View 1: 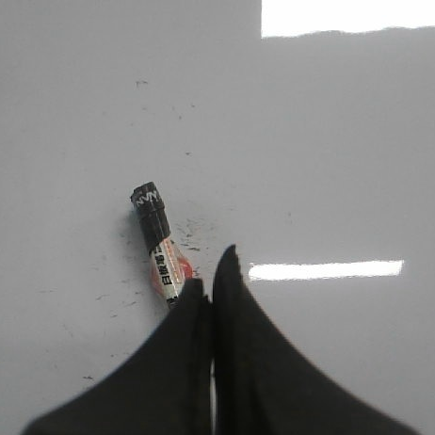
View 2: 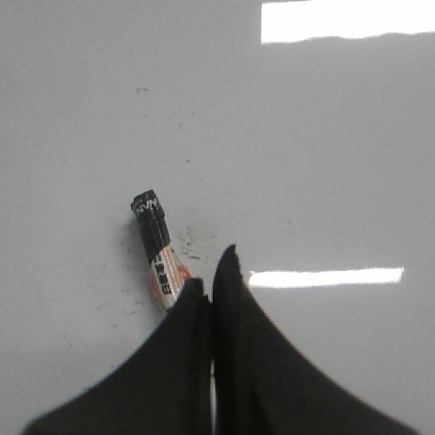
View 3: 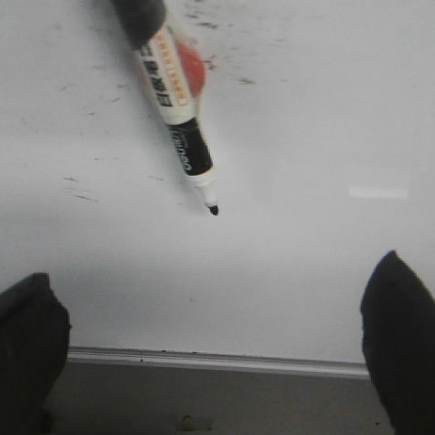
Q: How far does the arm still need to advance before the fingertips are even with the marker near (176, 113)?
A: ~10.4 cm
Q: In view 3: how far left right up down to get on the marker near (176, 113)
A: 1.5 cm left / 4.0 cm up
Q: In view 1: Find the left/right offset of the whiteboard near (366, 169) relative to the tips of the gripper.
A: 11.6 cm right
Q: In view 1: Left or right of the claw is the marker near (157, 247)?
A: Left
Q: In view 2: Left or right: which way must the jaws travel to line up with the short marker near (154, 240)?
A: Left
